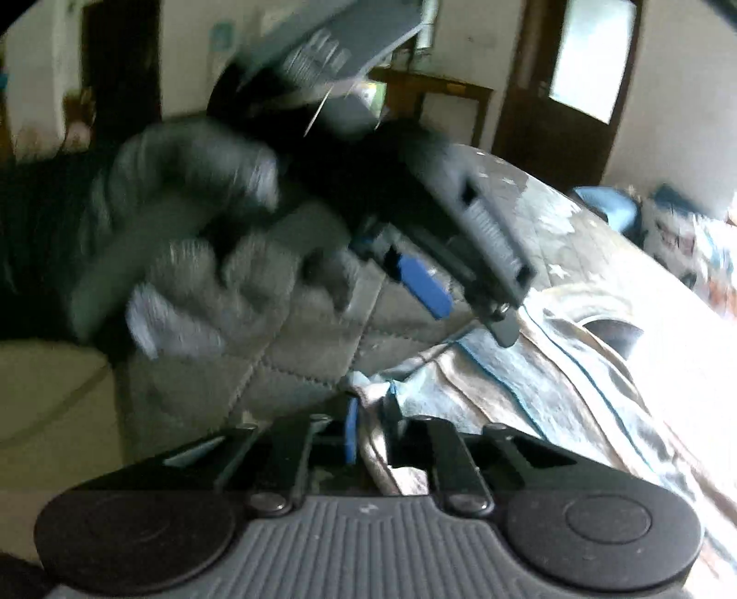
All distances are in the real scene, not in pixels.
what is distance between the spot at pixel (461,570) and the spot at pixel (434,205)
Approximately 4.2 in.
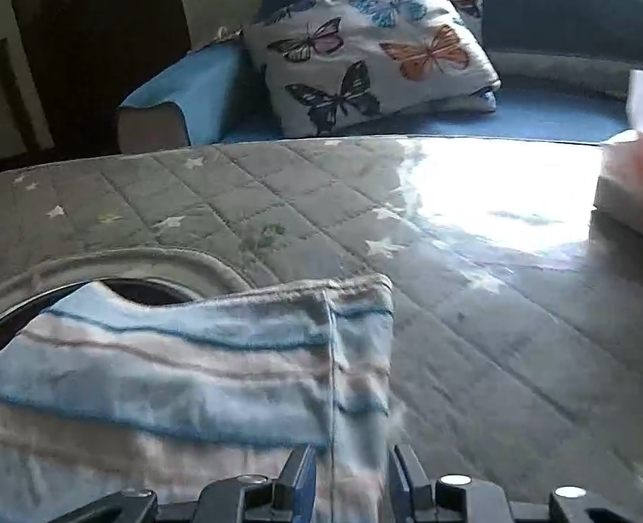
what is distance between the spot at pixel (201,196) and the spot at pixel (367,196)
Approximately 5.8 in.
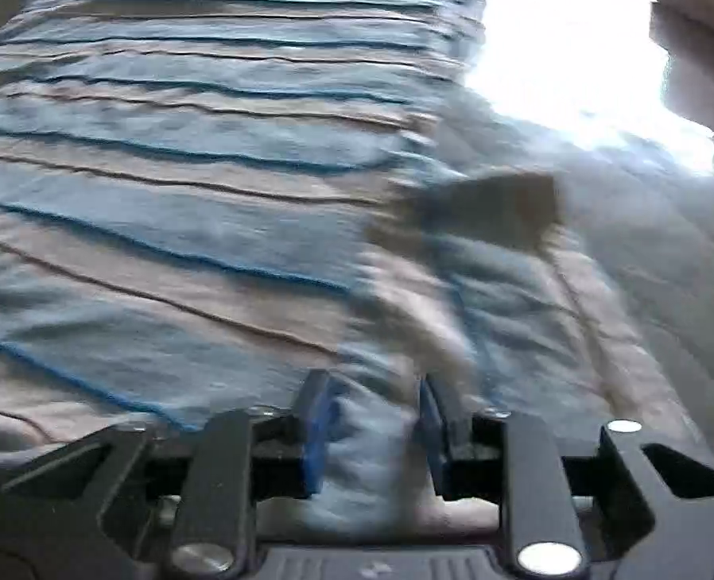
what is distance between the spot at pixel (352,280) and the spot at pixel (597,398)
Approximately 3.6 in.
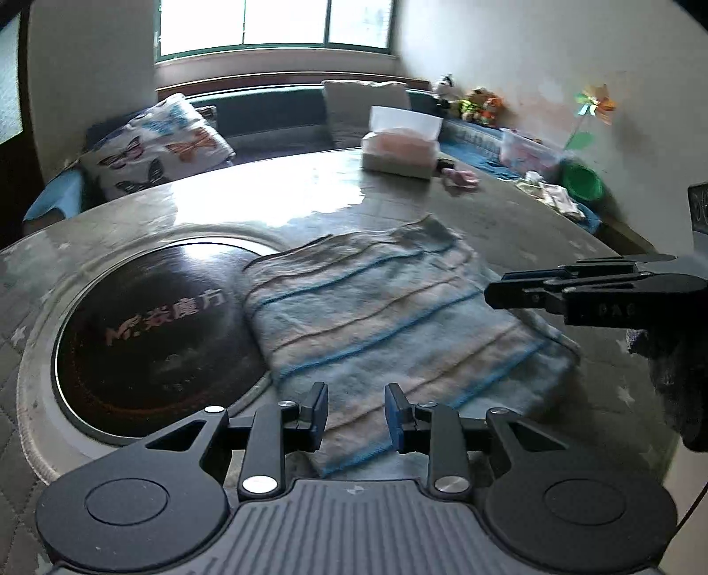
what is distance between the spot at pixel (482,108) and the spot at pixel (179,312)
Approximately 93.5 in.
